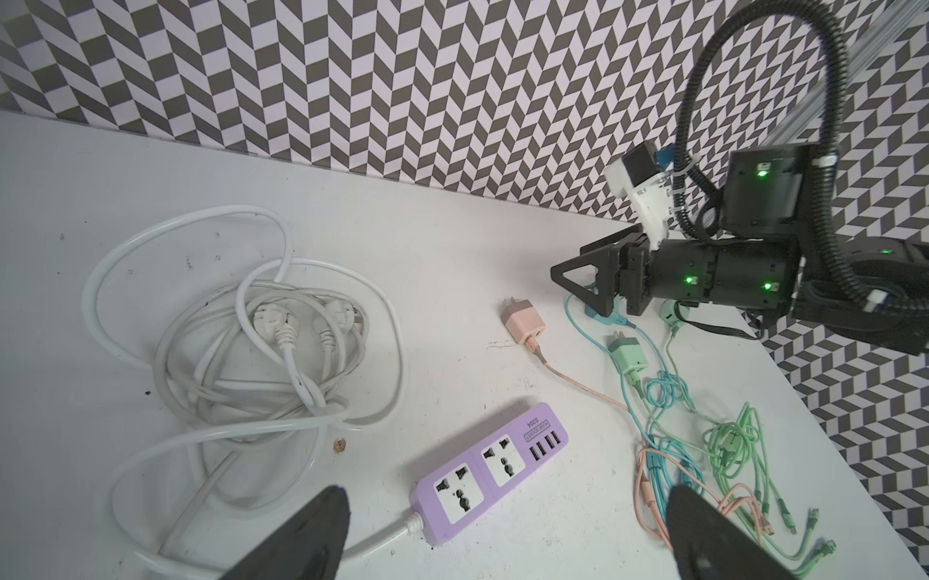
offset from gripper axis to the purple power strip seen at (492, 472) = 6 millimetres left, 161 millimetres down.
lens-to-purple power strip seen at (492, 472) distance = 296 millimetres.
